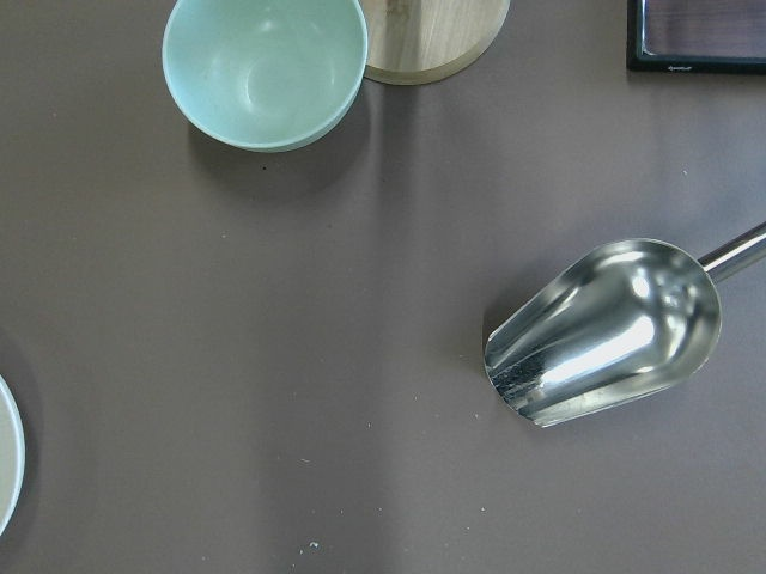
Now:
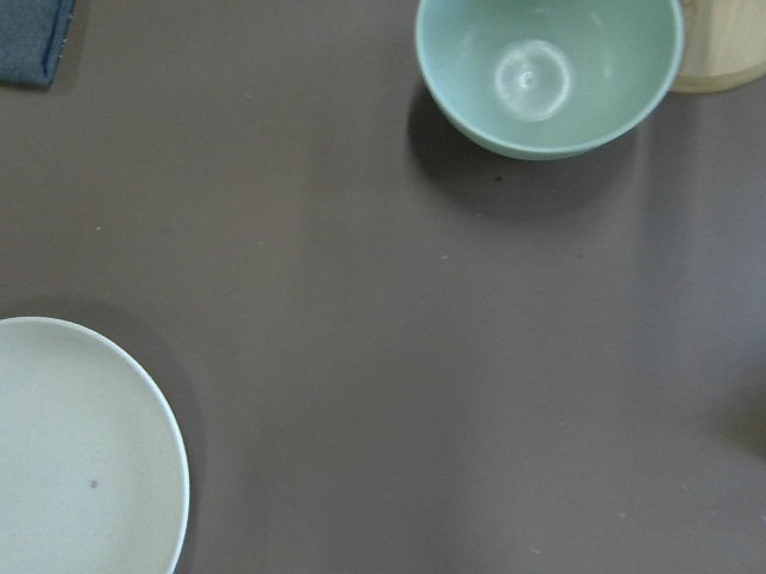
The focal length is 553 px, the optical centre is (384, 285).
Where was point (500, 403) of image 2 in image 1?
[276, 350]
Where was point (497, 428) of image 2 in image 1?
[274, 370]
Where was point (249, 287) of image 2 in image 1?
[67, 278]
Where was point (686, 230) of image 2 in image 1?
[412, 196]
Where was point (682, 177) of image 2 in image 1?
[407, 154]
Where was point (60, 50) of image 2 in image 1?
out of view
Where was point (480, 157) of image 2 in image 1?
[247, 151]
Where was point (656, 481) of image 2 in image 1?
[399, 397]
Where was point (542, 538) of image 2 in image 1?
[314, 452]
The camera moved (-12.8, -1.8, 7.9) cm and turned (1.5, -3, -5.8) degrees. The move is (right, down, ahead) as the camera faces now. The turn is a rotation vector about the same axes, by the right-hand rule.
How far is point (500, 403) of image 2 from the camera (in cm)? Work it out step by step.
Match in image 1: (276, 350)
Lens distortion: small
With the camera's turn undone = (276, 350) rotated by (-1.5, 3, 5.8) degrees = (299, 354)
Disparity in x = 299 - 500 = -201 px
Pixels from centre = 299 - 384 = -85 px
Depth = (focal length * move right - pixels from centre * move ahead) / disparity = (553 * (-12.8) - (-85) * 7.9) / (-201) = (-7078.4 - (-671.5)) / (-201) = -6406.9 / (-201) = 31.9 cm
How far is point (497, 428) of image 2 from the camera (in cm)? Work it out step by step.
Match in image 1: (274, 370)
Lens distortion: small
With the camera's turn undone = (274, 370) rotated by (-1.5, 3, 5.8) degrees = (295, 374)
Disparity in x = 295 - 497 = -202 px
Pixels from centre = 295 - 384 = -89 px
Depth = (focal length * move right - pixels from centre * move ahead) / disparity = (553 * (-12.8) - (-89) * 7.9) / (-202) = (-7078.4 - (-703.1)) / (-202) = -6375.3 / (-202) = 31.6 cm
